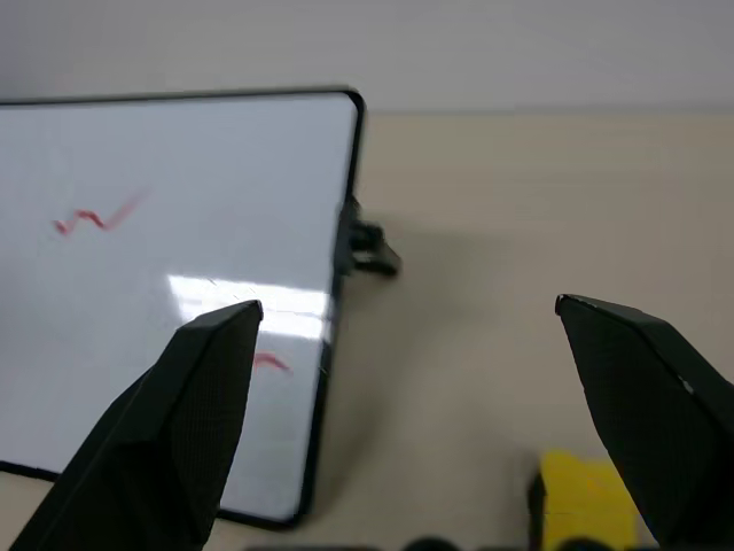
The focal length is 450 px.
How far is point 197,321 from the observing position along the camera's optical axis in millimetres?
85

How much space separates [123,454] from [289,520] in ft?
0.476

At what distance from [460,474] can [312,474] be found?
0.223ft

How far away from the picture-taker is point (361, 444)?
0.218 meters

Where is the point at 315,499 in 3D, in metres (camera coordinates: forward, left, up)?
(0.202, 0.020, -0.101)

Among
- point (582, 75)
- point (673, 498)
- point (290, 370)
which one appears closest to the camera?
point (673, 498)

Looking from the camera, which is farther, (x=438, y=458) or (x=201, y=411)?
(x=438, y=458)

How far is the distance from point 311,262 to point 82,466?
0.509ft

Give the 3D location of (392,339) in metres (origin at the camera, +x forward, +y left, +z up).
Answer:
(0.257, -0.018, -0.036)

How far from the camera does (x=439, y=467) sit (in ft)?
0.679

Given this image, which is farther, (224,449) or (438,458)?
(438,458)

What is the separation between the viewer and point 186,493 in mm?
66

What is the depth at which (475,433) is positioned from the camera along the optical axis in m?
0.213

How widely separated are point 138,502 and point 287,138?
0.194 m

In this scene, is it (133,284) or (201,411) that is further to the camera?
(133,284)

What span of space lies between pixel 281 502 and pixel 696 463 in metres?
0.159

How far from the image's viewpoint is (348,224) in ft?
0.687

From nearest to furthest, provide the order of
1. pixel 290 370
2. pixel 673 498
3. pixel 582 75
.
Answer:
pixel 673 498
pixel 290 370
pixel 582 75

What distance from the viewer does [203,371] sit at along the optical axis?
7.2 centimetres

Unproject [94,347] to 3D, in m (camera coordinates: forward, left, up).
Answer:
(0.217, 0.129, -0.035)

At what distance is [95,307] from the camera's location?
22.3 centimetres

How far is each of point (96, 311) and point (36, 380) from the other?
44 mm

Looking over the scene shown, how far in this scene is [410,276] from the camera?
28.9 cm
